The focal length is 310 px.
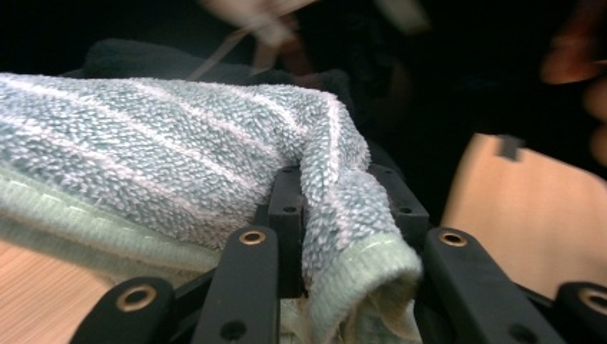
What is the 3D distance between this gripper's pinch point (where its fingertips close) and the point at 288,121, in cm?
3.0

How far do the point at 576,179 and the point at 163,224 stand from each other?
0.378 meters

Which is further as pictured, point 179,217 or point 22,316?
point 22,316

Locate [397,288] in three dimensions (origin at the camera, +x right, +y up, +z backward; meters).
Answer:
(0.021, -0.026, -0.070)

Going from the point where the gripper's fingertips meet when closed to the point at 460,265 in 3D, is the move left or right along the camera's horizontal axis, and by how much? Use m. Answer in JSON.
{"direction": "right", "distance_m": 0.022}

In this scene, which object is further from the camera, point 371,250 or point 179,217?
point 179,217

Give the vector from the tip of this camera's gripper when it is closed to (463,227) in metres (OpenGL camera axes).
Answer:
(0.116, -0.036, -0.131)

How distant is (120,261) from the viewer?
9.2 centimetres

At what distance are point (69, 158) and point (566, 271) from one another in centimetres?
30.1

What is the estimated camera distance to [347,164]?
0.301 ft

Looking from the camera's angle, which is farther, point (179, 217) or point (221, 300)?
point (179, 217)

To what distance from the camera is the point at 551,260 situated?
230 mm

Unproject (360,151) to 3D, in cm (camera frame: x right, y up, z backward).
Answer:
(1.8, 0.7, -10.0)

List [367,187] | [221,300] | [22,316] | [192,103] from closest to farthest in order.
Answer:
1. [221,300]
2. [367,187]
3. [192,103]
4. [22,316]

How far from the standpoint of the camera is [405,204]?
0.082m

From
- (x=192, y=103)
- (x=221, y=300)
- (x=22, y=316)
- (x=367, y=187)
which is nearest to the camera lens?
(x=221, y=300)

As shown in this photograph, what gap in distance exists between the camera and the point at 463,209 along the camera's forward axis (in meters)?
0.259

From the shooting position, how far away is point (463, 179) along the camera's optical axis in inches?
11.31

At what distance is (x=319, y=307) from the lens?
0.225 ft

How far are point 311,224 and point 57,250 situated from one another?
0.075 m

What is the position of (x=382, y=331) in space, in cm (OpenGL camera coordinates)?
(2.0, -4.1, -7.9)

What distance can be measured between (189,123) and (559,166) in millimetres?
372

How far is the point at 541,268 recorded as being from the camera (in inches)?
8.78

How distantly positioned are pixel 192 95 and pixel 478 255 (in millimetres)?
96

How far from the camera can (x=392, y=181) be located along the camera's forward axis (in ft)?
0.309

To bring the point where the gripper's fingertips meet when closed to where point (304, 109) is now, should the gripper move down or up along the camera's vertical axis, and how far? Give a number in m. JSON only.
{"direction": "up", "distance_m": 0.029}

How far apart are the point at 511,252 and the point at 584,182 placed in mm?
150
